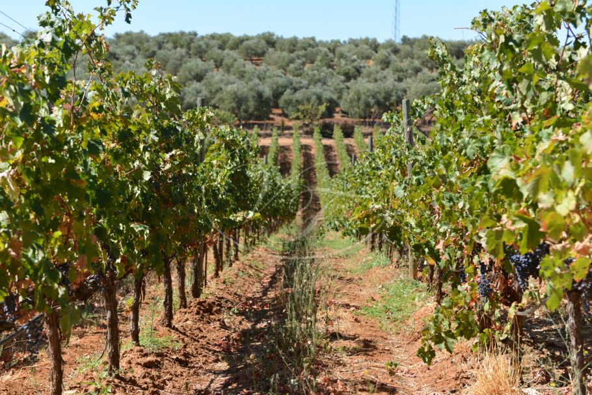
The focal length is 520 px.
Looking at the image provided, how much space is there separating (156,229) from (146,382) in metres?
1.49

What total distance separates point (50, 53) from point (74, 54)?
606 millimetres

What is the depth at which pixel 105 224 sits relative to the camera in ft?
12.8

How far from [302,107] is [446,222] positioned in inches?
2055

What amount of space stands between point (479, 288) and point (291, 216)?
2450 cm

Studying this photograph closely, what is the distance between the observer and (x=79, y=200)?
303 cm

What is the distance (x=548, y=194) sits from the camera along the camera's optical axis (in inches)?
80.7

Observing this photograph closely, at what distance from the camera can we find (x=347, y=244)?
19.5 m

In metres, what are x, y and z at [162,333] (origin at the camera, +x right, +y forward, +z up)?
(-1.70, 6.59, -1.74)

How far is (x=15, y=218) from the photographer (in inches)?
108

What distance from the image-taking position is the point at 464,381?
14.7 feet

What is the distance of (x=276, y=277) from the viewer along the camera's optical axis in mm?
12117

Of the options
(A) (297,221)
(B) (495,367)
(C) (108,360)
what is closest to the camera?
(B) (495,367)

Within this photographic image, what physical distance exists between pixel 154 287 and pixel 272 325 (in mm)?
4197

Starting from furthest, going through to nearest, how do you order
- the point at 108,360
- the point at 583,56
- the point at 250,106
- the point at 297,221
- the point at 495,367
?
the point at 250,106 → the point at 297,221 → the point at 108,360 → the point at 495,367 → the point at 583,56

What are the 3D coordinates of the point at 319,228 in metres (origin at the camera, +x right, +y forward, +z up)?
(1.10, 24.52, -1.48)

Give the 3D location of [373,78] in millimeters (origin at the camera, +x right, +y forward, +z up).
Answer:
(11720, 77750, 17948)

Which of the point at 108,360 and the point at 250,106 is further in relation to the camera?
the point at 250,106

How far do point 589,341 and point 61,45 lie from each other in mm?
4987

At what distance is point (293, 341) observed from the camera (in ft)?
19.8

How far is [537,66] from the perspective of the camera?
12.7 feet

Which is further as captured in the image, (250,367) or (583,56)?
(250,367)

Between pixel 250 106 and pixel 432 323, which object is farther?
pixel 250 106
